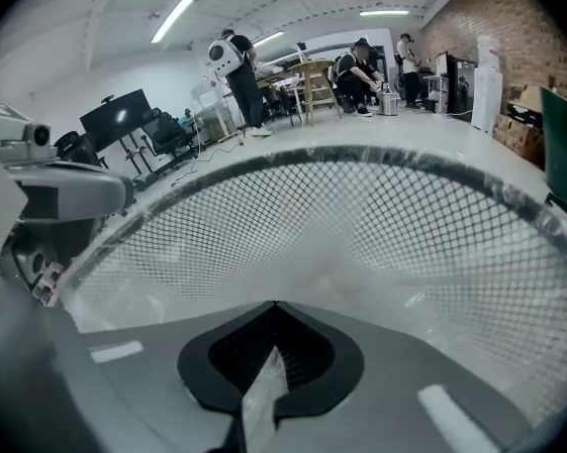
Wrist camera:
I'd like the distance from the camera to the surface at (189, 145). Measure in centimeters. Approx. 272.3 centimeters
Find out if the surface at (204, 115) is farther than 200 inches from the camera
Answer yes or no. No
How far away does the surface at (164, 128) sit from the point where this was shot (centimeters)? Approx. 199.0 centimeters
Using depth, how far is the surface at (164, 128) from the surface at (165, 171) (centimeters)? Approx. 80.8 centimeters
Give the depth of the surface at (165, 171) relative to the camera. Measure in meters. Approx. 2.419 meters
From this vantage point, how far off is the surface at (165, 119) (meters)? Approx. 1.966 meters
